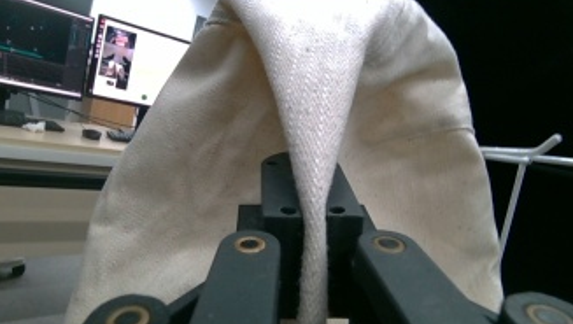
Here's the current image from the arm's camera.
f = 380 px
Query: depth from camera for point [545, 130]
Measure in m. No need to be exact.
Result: 1.1 m.
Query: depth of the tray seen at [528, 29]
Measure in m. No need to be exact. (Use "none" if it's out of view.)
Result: none
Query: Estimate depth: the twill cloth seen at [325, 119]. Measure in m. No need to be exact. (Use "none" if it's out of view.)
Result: 0.1 m.
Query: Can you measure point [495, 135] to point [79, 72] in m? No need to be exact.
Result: 1.6 m.
